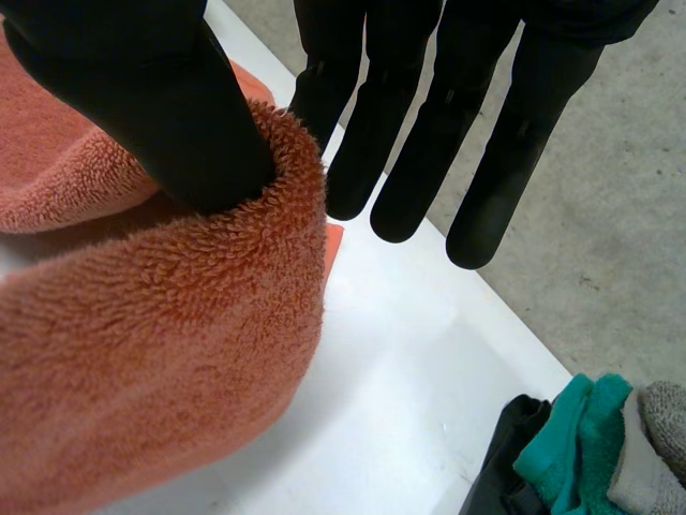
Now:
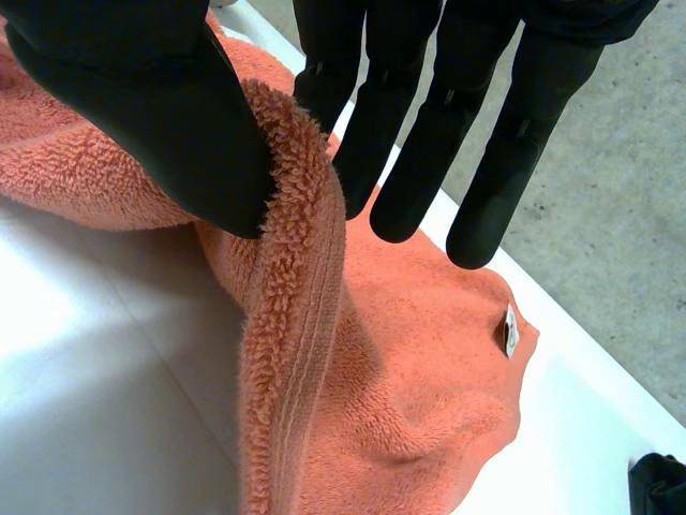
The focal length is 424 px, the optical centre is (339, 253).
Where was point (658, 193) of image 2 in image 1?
[567, 183]
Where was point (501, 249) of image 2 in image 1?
[436, 230]
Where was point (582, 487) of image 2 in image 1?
[453, 415]
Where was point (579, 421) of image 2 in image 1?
[469, 370]
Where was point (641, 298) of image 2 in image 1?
[551, 275]
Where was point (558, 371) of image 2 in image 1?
[462, 332]
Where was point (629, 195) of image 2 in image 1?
[544, 184]
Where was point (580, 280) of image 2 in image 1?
[502, 258]
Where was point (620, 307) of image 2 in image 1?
[534, 282]
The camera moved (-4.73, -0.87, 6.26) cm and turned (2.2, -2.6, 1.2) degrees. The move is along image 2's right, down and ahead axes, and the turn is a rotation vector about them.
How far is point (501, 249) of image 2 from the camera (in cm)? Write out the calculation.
In image 1: (436, 230)
Lens distortion: small
With the camera's turn undone = (436, 230) rotated by (-2.2, 2.6, -1.2) degrees = (456, 244)
Shift in x = 456 - 501 = -45 px
Pixels from centre = 456 - 339 = 117 px
Depth = (focal length * move right - pixels from centre * move ahead) / shift = (424 * (-4.73) - 117 * 6.26) / (-45) = (-2005.52 - 732.42) / (-45) = -2737.94 / (-45) = 60.8 cm
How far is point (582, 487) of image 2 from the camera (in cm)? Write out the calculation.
In image 1: (453, 415)
Lens distortion: small
With the camera's turn undone = (453, 415) rotated by (-2.2, 2.6, -1.2) degrees = (480, 434)
Shift in x = 480 - 582 = -102 px
Pixels from centre = 480 - 339 = 141 px
Depth = (focal length * move right - pixels from centre * move ahead) / shift = (424 * (-4.73) - 141 * 6.26) / (-102) = (-2005.52 - 882.66) / (-102) = -2888.18 / (-102) = 28.3 cm
